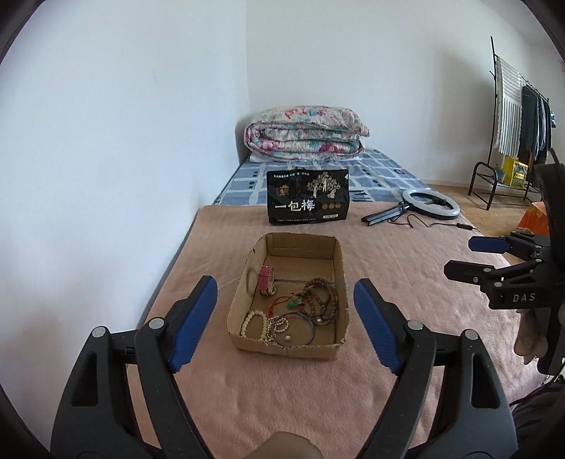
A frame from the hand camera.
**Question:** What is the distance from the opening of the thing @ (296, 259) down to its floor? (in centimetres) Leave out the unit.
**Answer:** 6

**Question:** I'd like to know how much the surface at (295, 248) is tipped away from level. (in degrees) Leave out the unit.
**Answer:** 79

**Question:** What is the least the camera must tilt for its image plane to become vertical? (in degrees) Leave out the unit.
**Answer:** 33

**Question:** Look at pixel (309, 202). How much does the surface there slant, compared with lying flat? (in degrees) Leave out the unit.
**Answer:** 72

